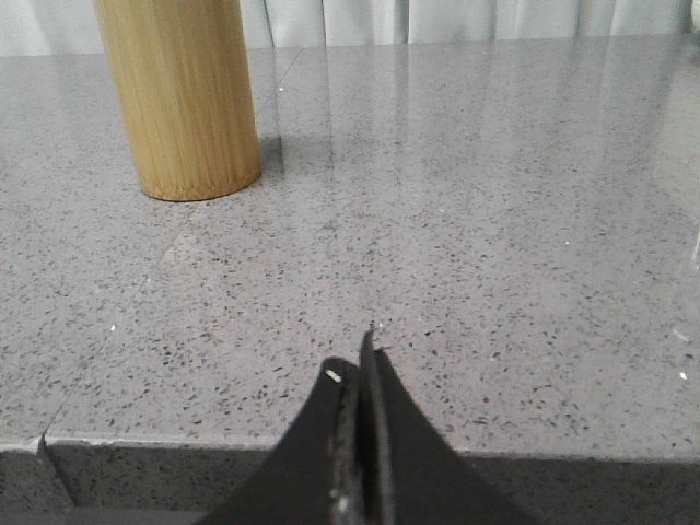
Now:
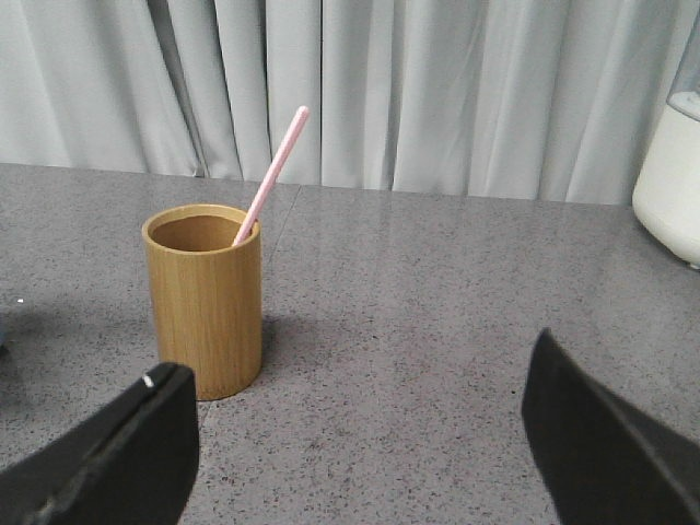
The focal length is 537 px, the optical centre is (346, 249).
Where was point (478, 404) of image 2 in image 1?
[532, 182]
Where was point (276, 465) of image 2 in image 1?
[280, 245]
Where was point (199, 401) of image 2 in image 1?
[185, 202]
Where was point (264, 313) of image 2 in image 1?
[262, 134]
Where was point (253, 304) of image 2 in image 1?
[237, 70]
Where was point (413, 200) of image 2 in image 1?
[433, 47]
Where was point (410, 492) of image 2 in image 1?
[453, 256]
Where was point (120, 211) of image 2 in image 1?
[101, 78]
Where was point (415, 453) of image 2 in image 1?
[455, 225]
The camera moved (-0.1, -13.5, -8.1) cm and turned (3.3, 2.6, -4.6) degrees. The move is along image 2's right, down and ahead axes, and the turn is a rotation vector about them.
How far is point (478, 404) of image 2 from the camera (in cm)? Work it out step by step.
Match in image 1: (532, 182)
Lens distortion: small
Without the rotation = (532, 182) rotated by (-3.3, -2.6, 4.6) degrees = (508, 228)
Disparity in y = 228 - 404 = -176 px
Pixels from centre = 228 - 249 = -21 px
Depth = (focal length * move down - pixels from centre * move ahead) / disparity = (537 * (-13.5) - (-21) * (-8.1)) / (-176) = (-7249.5 - 170.1) / (-176) = -7419.6 / (-176) = 42.2 cm
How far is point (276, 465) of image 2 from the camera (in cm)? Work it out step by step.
Match in image 1: (280, 245)
Lens distortion: small
Without the rotation = (280, 245) rotated by (-3.3, -2.6, 4.6) degrees = (254, 270)
Disparity in y = 270 - 465 = -195 px
Pixels from centre = 270 - 249 = 21 px
Depth = (focal length * move down - pixels from centre * move ahead) / disparity = (537 * (-13.5) - 21 * (-8.1)) / (-195) = (-7249.5 - (-170.1)) / (-195) = -7079.4 / (-195) = 36.3 cm
